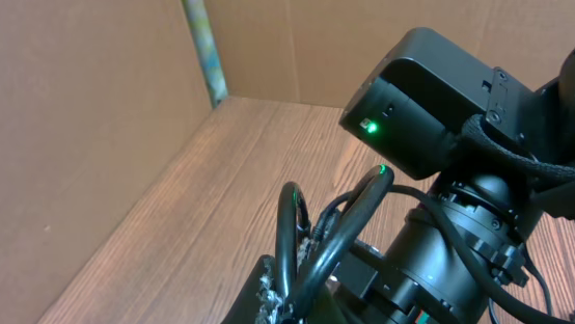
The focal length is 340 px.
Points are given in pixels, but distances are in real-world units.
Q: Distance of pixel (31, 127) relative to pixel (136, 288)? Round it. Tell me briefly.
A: Best guess: 29 cm.
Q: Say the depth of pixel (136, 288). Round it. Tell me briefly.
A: 56 cm, roughly.
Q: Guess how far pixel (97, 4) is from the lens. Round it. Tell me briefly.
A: Roughly 54 cm.
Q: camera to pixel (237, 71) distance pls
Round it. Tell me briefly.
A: The camera is 89 cm from pixel (237, 71).
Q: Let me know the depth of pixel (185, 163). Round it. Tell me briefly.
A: The depth is 77 cm.
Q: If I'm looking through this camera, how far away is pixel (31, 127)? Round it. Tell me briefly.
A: Estimated at 48 cm.
